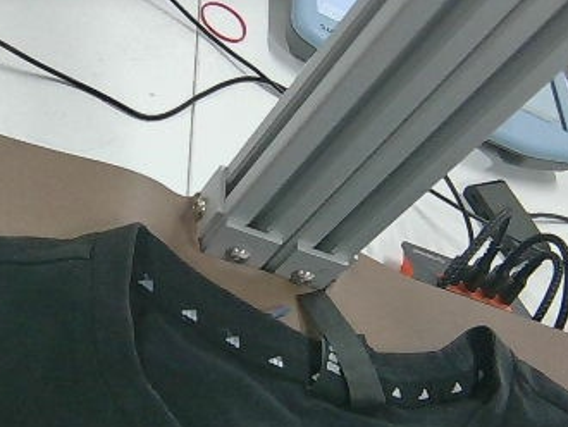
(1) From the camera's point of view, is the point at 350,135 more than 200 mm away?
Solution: yes
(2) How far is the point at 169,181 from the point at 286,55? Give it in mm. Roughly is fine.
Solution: approximately 195 mm
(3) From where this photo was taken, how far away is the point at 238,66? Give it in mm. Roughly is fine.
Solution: approximately 614 mm
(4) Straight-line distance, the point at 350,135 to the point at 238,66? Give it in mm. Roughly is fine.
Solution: approximately 340 mm
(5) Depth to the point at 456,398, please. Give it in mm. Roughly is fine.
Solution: approximately 369 mm
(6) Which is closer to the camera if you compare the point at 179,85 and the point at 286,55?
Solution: the point at 179,85
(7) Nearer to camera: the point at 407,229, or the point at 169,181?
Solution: the point at 169,181
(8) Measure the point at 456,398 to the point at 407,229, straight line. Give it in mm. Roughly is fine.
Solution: approximately 246 mm
